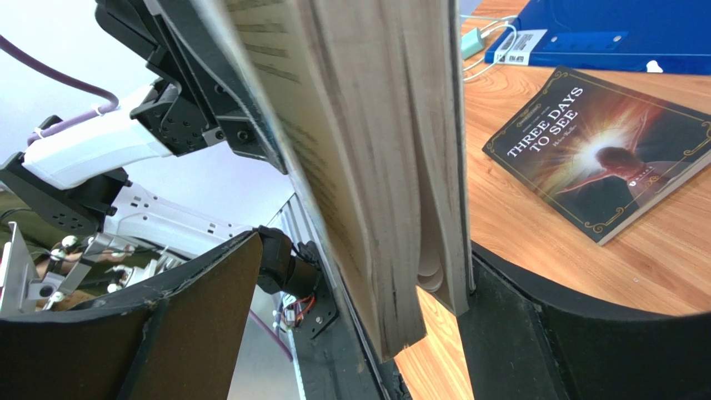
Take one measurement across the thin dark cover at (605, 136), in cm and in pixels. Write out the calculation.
Real size ~ 14.7 cm
Endpoints: (550, 205), (641, 93)
Size in the image = sqrt((641 - 550)**2 + (205 - 93)**2) = 144 px
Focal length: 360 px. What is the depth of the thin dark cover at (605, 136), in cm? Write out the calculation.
Distance = focal length * real size / size in the image = 360 * 14.7 / 144 = 36.8 cm
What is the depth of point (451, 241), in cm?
9.7
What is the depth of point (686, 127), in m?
0.327
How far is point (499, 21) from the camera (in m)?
0.627
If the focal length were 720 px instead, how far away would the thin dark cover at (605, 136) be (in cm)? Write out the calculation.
Distance = focal length * real size / size in the image = 720 * 14.7 / 144 = 73.5 cm
